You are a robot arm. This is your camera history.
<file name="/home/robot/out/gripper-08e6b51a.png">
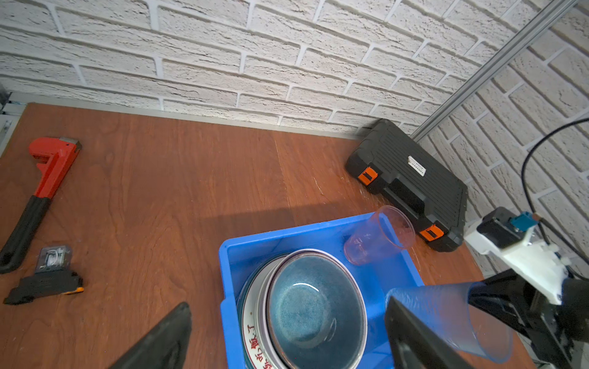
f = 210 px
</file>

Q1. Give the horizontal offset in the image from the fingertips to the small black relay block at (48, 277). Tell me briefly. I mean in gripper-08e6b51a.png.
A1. Just about 334 millimetres to the left.

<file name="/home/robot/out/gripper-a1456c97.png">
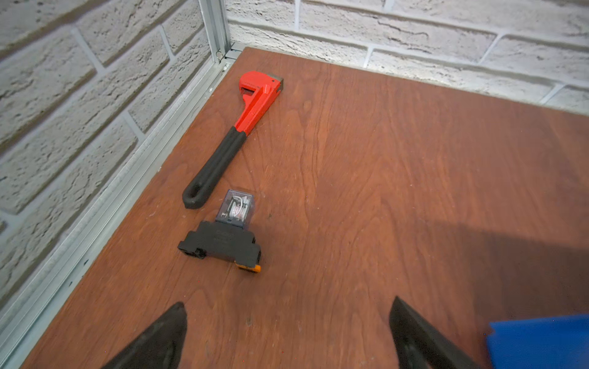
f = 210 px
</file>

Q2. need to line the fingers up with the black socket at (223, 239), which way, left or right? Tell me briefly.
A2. The answer is left.

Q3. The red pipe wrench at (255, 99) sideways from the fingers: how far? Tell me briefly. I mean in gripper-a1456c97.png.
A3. Roughly 45 millimetres to the left for the red pipe wrench at (255, 99).

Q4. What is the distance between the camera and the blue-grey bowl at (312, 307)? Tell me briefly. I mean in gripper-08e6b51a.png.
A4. 328 millimetres from the camera.

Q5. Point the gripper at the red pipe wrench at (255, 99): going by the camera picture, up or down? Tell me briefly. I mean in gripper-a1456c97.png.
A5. Head up to aim at the red pipe wrench at (255, 99).

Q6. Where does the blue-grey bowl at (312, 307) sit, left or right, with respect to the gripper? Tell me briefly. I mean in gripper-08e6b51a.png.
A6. Right, that's it.

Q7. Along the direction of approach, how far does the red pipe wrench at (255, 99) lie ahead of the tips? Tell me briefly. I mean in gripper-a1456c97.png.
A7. Approx. 257 millimetres.

